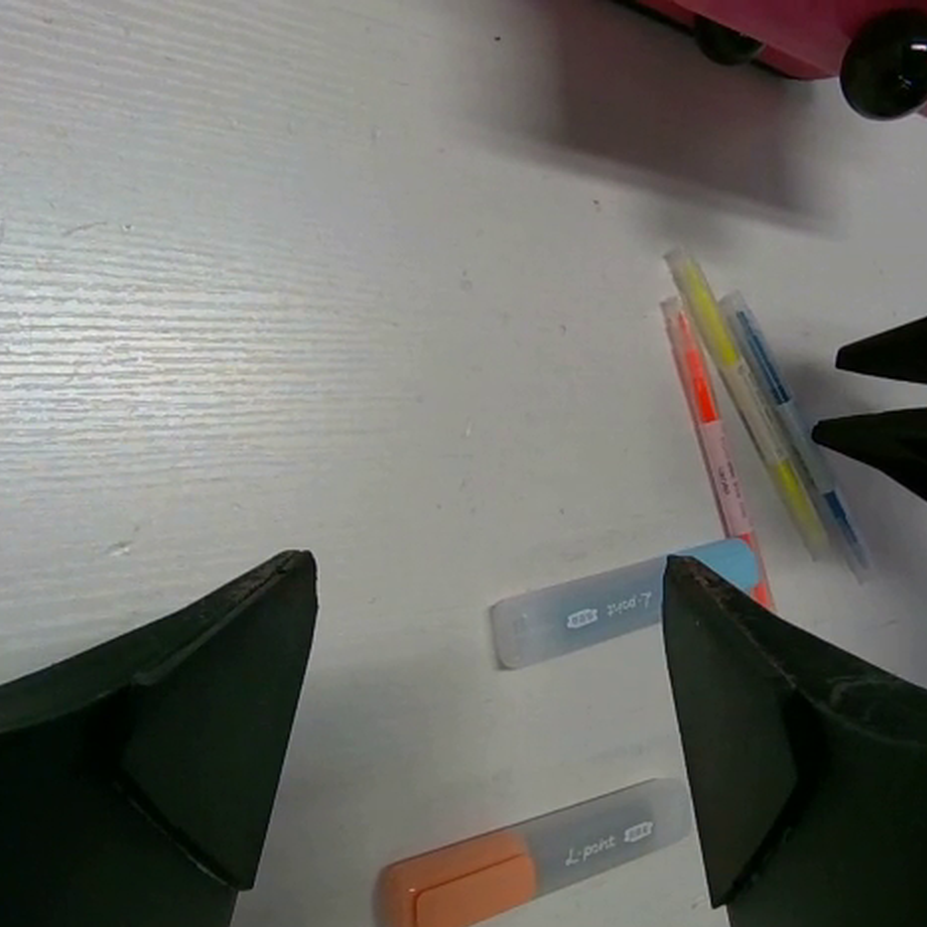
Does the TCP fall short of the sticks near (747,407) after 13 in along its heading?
no

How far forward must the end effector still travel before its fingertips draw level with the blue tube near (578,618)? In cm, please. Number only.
5.0

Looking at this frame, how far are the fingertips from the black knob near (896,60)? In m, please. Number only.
0.209

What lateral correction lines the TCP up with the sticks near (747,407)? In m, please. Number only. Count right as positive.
0.104

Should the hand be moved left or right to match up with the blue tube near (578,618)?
right

